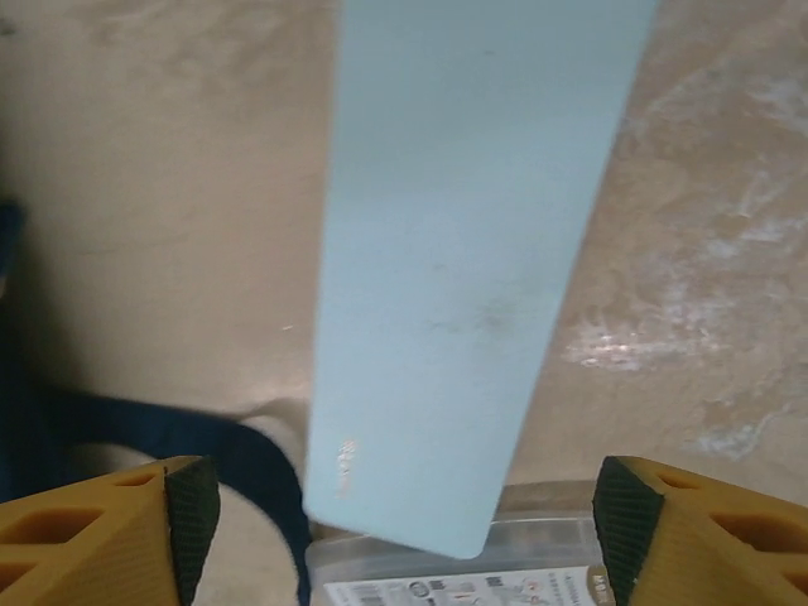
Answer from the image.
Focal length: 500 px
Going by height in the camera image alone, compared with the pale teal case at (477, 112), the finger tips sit lower.
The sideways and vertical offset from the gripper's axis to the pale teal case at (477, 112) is 1.5 centimeters to the right and 6.3 centimeters up.
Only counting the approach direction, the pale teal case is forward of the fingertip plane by 4.7 centimeters.
